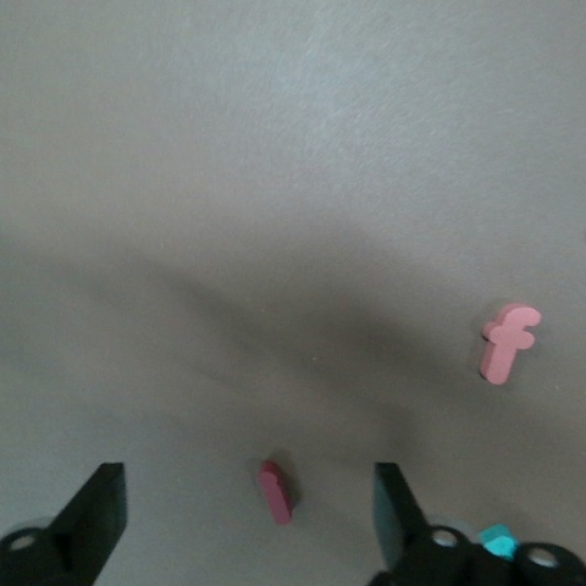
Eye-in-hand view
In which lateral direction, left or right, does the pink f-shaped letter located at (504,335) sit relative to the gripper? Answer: Right
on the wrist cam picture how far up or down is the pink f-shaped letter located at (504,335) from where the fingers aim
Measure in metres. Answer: Up 0.046 m
